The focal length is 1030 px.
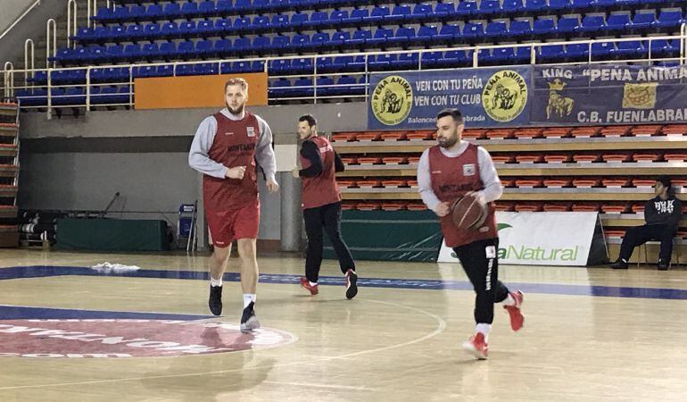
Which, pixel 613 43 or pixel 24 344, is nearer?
pixel 24 344

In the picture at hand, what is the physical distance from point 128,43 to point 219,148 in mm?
18604

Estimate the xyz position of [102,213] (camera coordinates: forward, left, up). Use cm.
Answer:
(2480, 582, -29)

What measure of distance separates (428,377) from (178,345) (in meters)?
2.06

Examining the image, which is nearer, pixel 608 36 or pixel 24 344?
pixel 24 344

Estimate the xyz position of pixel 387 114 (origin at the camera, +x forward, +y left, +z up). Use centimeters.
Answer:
(1975, -85, 165)

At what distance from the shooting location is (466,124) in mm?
19188

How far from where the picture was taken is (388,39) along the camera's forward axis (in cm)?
2239

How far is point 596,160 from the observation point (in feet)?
60.0

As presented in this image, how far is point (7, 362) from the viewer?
6.44 m

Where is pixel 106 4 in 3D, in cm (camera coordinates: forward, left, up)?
(2748, 633, 524)

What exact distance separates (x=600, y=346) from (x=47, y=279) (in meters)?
8.36

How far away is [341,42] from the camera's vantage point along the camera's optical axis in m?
22.6

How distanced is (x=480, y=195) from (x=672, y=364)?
5.40 ft

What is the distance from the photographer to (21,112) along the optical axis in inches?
946

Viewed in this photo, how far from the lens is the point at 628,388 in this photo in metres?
5.71

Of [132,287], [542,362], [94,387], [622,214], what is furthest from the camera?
[622,214]

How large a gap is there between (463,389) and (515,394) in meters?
0.30

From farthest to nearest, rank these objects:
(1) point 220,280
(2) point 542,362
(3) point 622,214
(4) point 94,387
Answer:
(3) point 622,214 → (1) point 220,280 → (2) point 542,362 → (4) point 94,387

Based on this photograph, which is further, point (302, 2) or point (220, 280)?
point (302, 2)

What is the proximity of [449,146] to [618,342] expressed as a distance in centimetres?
196

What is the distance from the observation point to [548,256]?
1745 cm

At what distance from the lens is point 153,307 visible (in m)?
9.88
